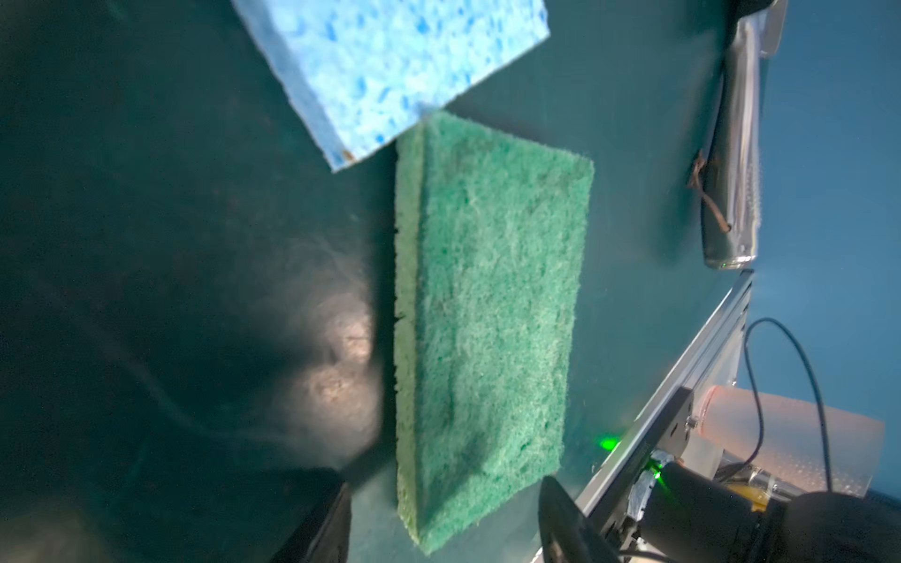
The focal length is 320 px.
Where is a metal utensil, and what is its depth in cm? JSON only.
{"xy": [733, 163], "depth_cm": 20.3}
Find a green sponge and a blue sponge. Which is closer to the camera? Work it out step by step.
Green sponge: pixel (492, 194), depth ≈ 8.8 cm
Blue sponge: pixel (370, 63), depth ≈ 6.5 cm
Depths: 6.5 < 8.8
Closer: blue sponge
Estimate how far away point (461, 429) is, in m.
0.098
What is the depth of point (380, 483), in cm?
10.6
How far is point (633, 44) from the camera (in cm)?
14.5
